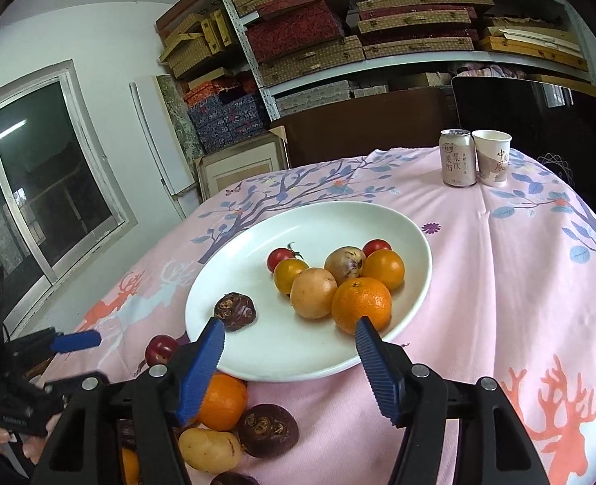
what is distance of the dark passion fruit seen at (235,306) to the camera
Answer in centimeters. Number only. 23.2
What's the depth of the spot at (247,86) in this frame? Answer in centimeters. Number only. 135.7
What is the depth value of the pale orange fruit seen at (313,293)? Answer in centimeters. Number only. 20.4
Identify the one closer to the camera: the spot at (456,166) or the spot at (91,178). spot at (456,166)
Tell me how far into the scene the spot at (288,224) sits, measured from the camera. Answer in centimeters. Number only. 35.2
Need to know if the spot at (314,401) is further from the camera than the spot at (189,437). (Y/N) Y
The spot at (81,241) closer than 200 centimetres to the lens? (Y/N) Y
